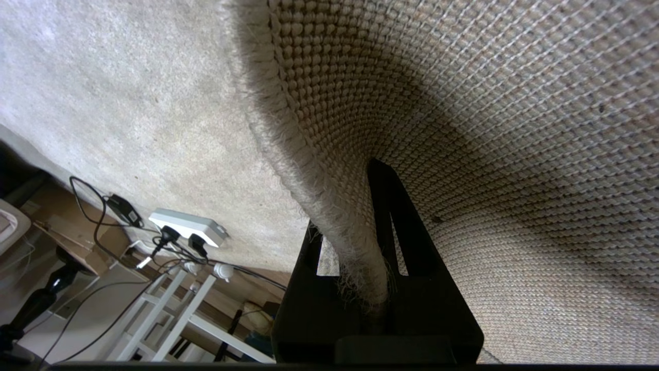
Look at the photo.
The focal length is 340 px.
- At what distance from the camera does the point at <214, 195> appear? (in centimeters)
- About 51.8 centimeters
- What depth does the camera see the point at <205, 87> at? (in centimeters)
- About 30.4 centimeters
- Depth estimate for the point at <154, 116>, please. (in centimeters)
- About 39.3 centimeters
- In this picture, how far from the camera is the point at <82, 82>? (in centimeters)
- About 39.7 centimeters
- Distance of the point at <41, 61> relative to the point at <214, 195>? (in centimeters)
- About 26.3 centimeters
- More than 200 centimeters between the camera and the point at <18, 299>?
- No
